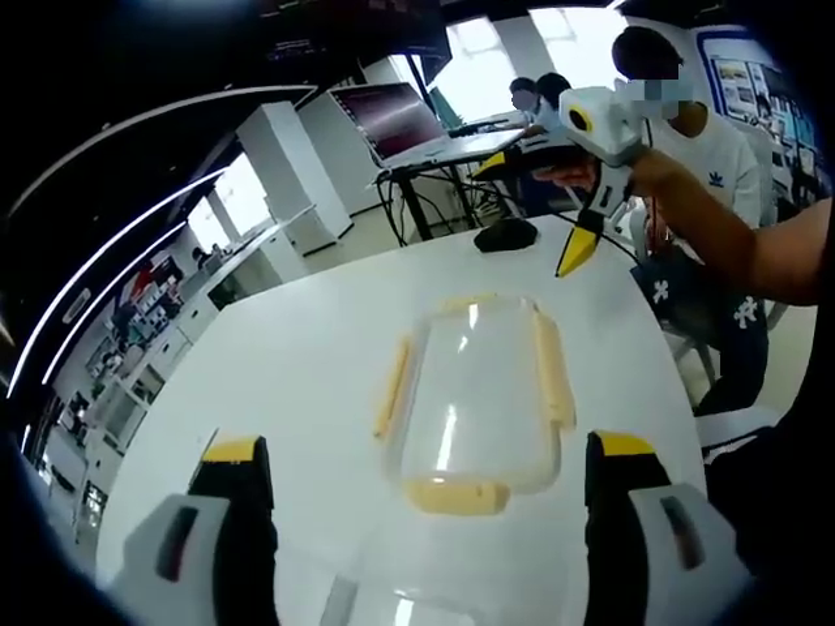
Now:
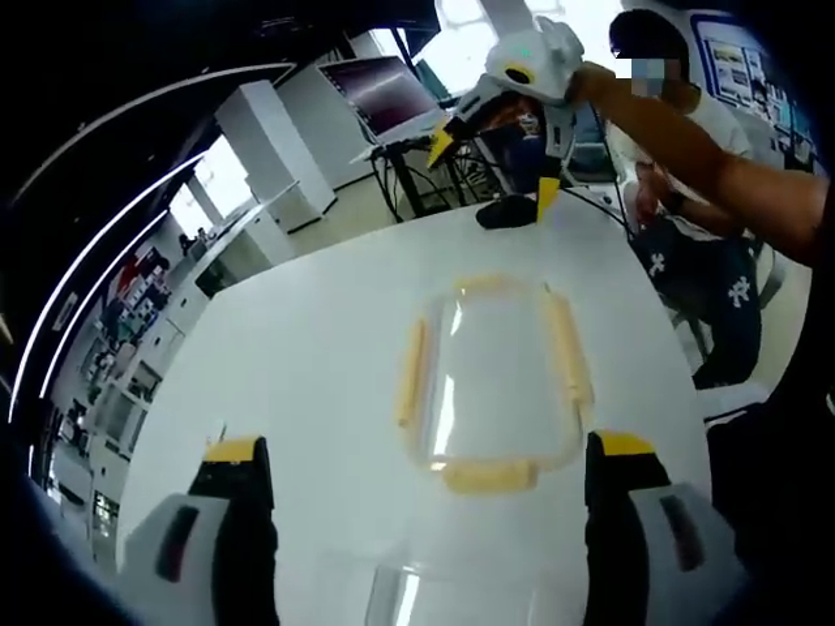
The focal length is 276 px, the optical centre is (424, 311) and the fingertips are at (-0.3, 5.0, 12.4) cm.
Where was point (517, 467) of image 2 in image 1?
[484, 488]
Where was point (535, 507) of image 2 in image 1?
[502, 533]
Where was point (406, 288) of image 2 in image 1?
[399, 308]
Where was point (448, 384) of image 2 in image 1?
[427, 399]
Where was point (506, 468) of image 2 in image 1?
[474, 488]
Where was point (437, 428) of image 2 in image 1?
[412, 442]
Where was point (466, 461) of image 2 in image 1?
[436, 477]
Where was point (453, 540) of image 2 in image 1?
[414, 559]
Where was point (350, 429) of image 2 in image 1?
[329, 439]
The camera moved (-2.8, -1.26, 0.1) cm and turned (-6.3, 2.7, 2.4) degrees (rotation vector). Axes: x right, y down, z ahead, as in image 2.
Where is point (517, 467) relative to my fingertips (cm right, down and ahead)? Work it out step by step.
Match in image 1: (484, 488)
Lens distortion: too large to triangulate
Estimated depth ≈ 16.1 cm
Right of the camera ≈ 6.4 cm
Down from the camera ≈ 10.8 cm
From the fingertips = (right, down, depth) - fingertips = (6.4, 10.8, 16.1) - (-0.3, 5.0, 12.4) = (6.7, 5.8, 3.7) cm
Between the fingers? no
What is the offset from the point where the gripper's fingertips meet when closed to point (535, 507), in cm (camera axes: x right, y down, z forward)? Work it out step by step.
Match in image 1: (502, 533)
Lens distortion: too large to triangulate
Estimated depth ≈ 14.6 cm
Right of the camera ≈ 7.8 cm
Down from the camera ≈ 13.8 cm
From the fingertips = (right, down, depth) - fingertips = (7.8, 13.8, 14.6) - (-0.3, 5.0, 12.4) = (8.1, 8.8, 2.2) cm
Between the fingers? no
